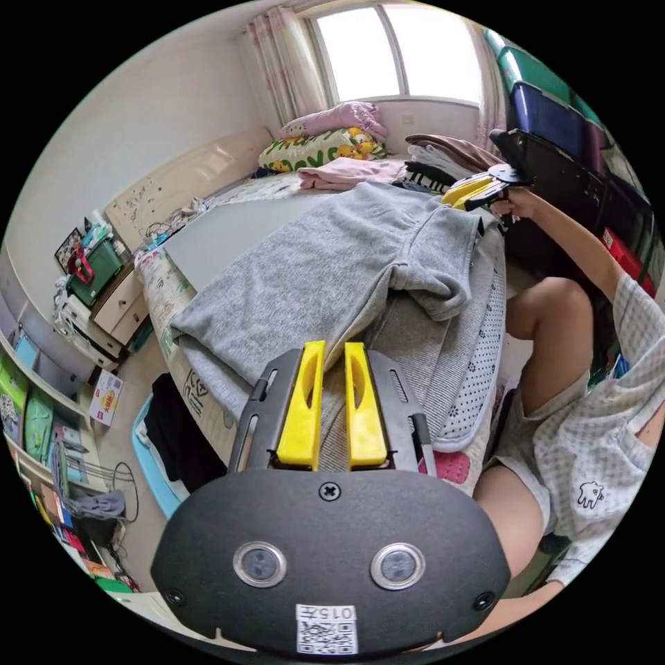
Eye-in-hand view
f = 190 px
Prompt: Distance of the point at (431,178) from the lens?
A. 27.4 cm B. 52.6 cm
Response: B. 52.6 cm

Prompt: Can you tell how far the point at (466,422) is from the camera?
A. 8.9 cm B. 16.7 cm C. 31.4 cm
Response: B. 16.7 cm

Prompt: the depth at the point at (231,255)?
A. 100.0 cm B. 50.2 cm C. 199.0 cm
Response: B. 50.2 cm

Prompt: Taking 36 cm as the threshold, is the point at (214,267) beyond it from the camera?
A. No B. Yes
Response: B. Yes

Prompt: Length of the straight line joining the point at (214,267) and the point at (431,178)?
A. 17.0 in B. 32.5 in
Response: B. 32.5 in

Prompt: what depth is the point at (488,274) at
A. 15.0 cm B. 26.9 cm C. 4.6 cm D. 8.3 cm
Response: B. 26.9 cm

